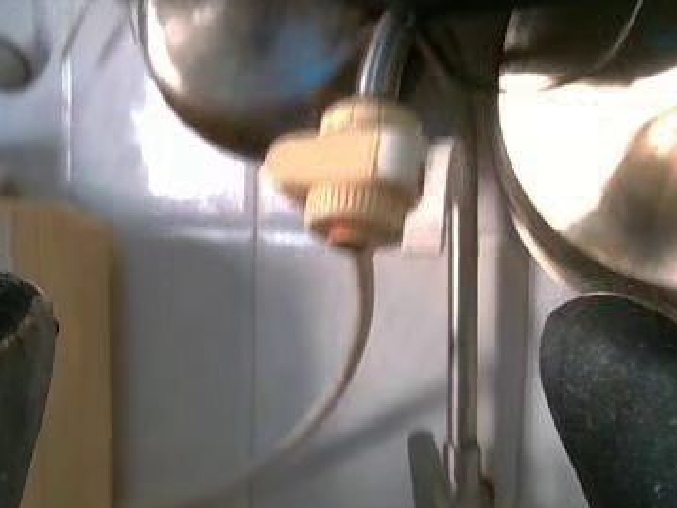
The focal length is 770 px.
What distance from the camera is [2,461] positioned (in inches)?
2.85

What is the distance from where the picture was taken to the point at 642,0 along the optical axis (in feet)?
1.16

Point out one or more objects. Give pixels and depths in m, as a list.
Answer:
- white tiled wall (199, 344): 0.581 m
- metal tap (451, 478): 0.442 m

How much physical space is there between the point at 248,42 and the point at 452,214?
15.5 centimetres

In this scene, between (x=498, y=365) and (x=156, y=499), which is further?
(x=156, y=499)

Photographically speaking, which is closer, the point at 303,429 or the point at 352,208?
the point at 352,208

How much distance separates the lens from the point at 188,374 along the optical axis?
58.5 centimetres

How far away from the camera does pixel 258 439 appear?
55.9 cm

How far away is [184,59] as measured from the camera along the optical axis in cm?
42.9

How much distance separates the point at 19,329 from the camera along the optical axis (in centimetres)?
8.0

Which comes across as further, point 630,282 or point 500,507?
point 500,507

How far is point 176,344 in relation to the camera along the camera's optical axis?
1.937ft

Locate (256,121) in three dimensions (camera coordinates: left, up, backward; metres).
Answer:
(0.047, 0.074, -0.427)

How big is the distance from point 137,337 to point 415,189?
37.9cm

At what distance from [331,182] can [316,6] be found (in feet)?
0.47

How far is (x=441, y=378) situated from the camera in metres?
0.50

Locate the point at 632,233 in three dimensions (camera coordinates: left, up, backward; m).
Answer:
(-0.139, 0.010, -0.388)

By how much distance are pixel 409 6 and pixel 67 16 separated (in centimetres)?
39.3
